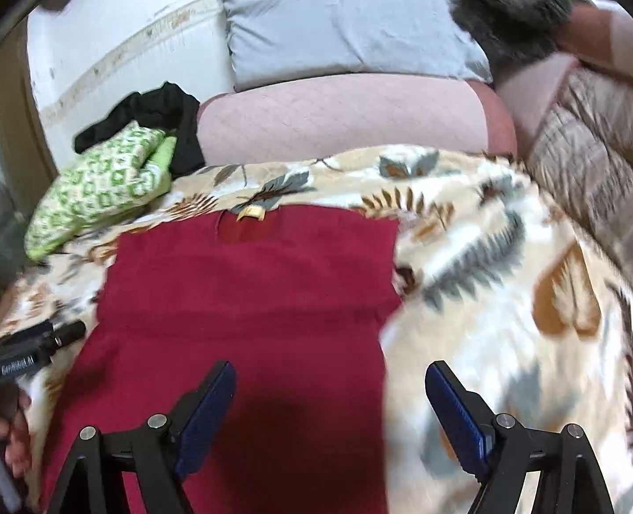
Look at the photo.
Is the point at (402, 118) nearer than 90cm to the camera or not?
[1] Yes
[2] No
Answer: [1] Yes
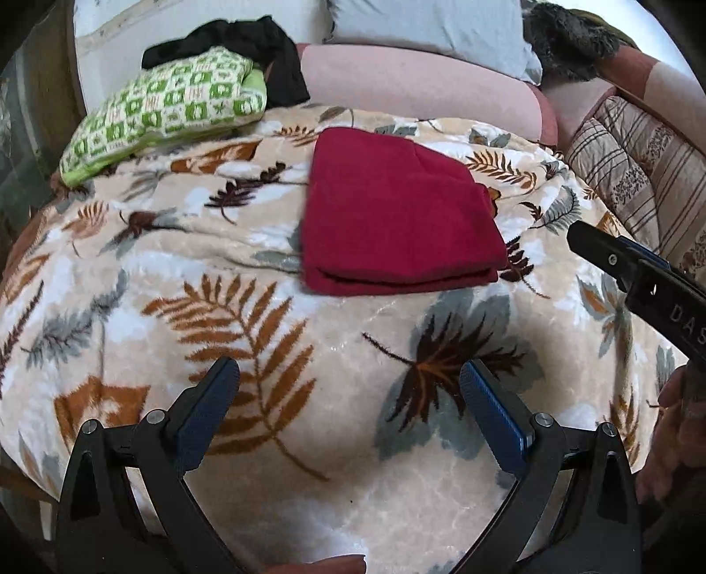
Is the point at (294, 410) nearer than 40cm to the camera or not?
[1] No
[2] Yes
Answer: [2] Yes
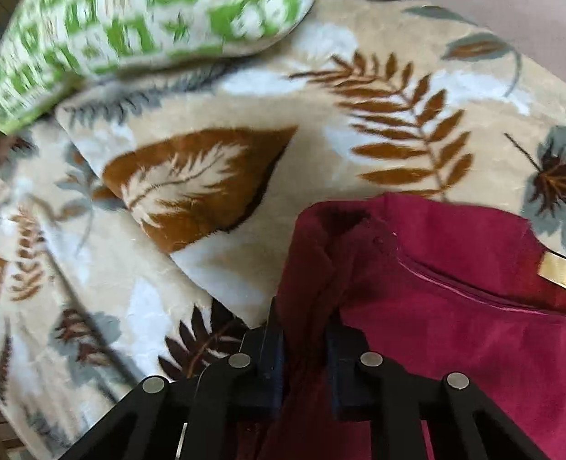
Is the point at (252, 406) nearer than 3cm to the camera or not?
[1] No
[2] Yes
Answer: [1] No
